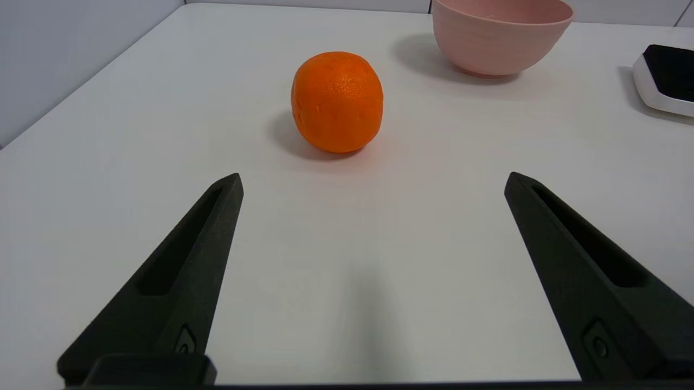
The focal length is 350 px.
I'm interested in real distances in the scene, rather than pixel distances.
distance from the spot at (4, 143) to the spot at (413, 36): 0.472 m
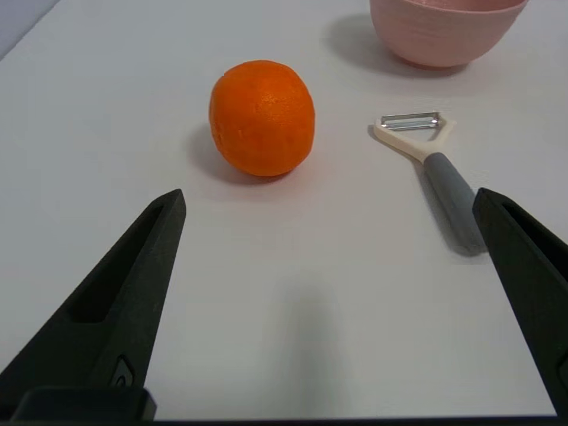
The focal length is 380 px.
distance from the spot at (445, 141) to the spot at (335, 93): 0.113 m
